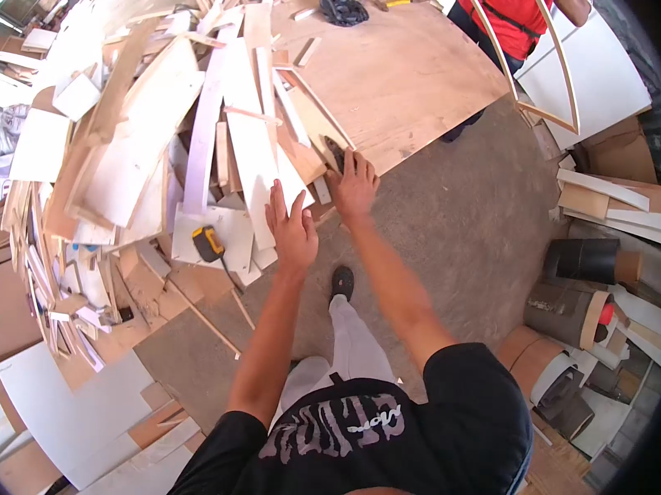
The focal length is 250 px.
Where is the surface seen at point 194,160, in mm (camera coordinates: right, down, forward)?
(-311, -203, 501)

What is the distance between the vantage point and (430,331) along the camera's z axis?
0.364 meters

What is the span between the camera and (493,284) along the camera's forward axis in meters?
1.431

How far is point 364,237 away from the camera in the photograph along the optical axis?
1.752 ft

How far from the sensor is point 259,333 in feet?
1.289

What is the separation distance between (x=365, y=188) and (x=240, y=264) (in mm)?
338

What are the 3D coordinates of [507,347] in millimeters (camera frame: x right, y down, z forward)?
(1291, 716, 1390)

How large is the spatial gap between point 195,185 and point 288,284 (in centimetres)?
31.8

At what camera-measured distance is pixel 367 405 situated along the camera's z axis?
1.107 feet

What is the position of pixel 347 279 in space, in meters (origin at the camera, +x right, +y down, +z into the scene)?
(0.089, 0.166, 1.310)

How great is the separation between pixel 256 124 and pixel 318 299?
39.86 inches

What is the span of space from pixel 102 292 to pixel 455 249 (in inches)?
67.74

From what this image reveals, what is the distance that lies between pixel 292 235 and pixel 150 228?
0.967 ft

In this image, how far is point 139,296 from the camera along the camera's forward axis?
60.7cm

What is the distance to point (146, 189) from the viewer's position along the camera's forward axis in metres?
0.431

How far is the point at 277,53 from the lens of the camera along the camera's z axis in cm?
60.6

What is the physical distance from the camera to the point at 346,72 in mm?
622

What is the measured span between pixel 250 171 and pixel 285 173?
0.080 metres
